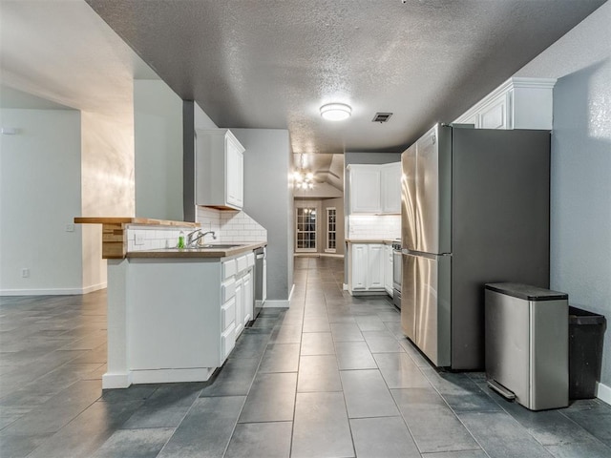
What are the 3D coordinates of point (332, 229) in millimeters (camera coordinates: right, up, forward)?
(1128, -20, 12508)

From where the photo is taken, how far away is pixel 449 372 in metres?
2.27

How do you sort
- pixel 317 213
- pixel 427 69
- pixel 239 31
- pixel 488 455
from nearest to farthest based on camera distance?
1. pixel 488 455
2. pixel 239 31
3. pixel 427 69
4. pixel 317 213

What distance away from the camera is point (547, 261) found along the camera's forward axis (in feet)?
7.45

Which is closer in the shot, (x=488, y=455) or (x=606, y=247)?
(x=488, y=455)

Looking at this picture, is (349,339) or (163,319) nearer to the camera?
(163,319)

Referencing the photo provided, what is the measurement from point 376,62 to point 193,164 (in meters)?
2.10

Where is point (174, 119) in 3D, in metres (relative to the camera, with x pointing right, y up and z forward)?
(-1.51, 1.25, 3.46)

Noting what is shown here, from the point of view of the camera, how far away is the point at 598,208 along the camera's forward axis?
1.91 metres

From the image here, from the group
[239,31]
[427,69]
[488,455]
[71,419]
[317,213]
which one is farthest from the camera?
[317,213]

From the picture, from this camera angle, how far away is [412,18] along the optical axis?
6.47 feet

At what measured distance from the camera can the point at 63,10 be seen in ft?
7.41

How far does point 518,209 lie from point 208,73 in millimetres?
2812

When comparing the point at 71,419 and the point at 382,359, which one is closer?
the point at 71,419

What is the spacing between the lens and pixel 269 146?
4.27 meters

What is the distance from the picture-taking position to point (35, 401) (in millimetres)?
1882

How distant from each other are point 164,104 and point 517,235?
12.3ft

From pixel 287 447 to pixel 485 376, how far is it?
5.14ft

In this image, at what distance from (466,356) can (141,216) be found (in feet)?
11.4

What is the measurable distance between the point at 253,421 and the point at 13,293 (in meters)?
5.27

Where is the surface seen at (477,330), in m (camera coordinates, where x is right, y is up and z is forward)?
(1.30, -0.77, 2.27)

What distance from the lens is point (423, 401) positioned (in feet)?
6.13

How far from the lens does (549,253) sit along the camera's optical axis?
227 centimetres
